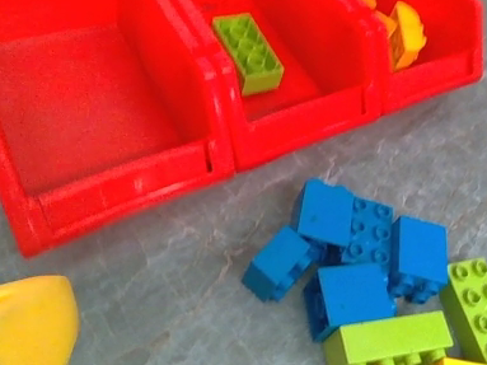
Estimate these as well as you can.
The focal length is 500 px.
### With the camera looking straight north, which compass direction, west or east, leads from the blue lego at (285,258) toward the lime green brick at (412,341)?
East

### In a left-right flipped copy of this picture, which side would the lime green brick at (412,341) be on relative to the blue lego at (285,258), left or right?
Left

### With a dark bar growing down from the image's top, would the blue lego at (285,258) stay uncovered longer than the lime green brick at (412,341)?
No

